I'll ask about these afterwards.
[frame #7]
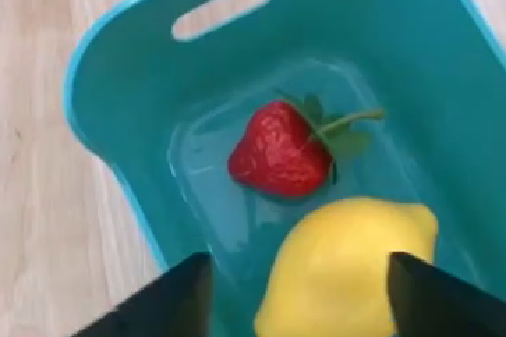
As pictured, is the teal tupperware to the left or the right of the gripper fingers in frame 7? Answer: Right
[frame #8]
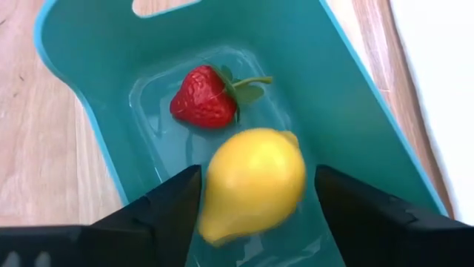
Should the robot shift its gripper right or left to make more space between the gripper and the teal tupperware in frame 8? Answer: Right
